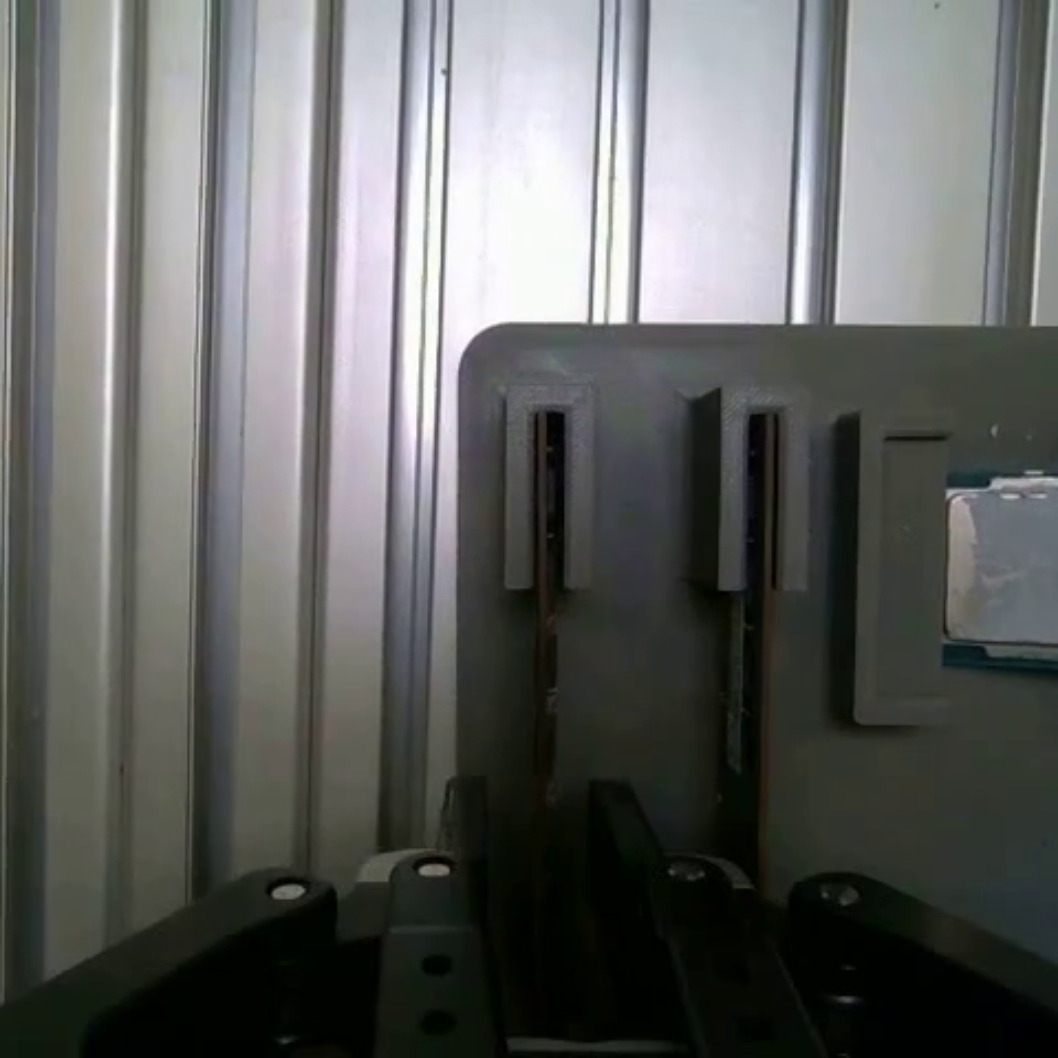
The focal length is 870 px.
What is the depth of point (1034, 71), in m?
0.169
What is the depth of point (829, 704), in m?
0.167
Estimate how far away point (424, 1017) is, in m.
0.082
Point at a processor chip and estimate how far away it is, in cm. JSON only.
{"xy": [1045, 545], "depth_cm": 15.6}
